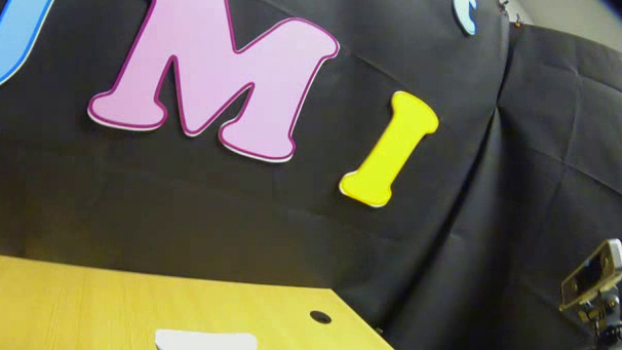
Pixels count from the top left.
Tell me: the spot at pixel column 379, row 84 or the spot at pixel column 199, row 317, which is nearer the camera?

The spot at pixel column 199, row 317.

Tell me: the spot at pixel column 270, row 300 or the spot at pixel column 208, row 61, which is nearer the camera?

The spot at pixel column 208, row 61.

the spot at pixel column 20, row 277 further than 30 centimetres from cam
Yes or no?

Yes.

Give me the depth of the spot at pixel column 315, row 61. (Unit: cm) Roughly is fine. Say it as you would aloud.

Fifty-eight centimetres.

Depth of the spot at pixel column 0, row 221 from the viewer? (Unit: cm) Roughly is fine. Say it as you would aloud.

Thirty-seven centimetres.

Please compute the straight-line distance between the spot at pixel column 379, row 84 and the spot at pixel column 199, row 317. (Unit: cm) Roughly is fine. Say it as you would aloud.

Sixty-two centimetres.

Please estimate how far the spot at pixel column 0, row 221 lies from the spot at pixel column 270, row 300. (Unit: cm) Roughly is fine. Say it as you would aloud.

Fifty-eight centimetres.

